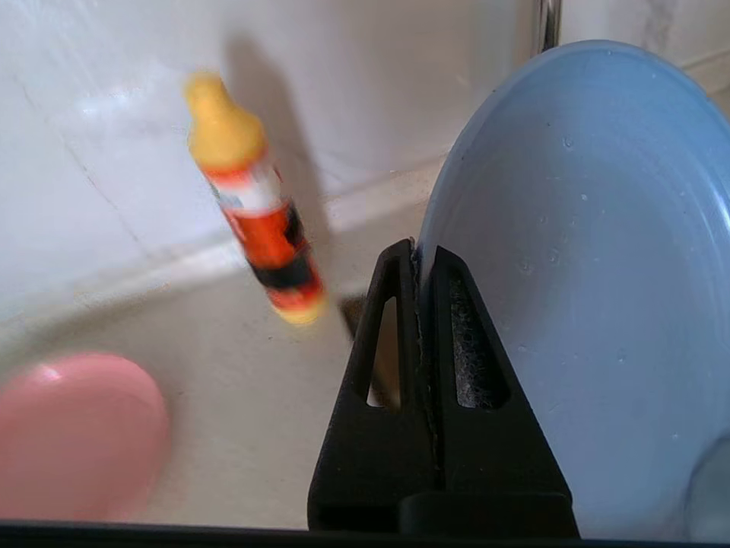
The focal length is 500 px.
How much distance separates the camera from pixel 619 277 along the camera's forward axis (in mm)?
198

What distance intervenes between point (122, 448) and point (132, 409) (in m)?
0.038

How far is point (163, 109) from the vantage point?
0.463 meters

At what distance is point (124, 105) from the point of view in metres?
0.450

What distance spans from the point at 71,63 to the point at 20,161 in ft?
0.358

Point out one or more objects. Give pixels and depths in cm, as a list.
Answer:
- pink plate [30,441]: 44.5 cm

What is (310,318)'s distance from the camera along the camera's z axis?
498 millimetres

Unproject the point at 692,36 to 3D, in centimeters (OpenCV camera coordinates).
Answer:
(38.4, -27.9, 57.7)

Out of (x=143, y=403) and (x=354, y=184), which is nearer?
(x=143, y=403)

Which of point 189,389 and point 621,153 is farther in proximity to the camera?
point 189,389

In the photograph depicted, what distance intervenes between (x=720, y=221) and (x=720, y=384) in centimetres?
7.0

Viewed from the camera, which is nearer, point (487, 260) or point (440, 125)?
point (487, 260)

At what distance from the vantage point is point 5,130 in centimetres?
43.6

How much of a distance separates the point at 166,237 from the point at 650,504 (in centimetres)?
50.1

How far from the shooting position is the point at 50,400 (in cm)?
47.7

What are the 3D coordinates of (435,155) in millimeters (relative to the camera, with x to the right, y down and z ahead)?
(82, -138, 578)

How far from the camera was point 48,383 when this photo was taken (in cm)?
48.7

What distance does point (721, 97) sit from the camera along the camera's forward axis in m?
0.619
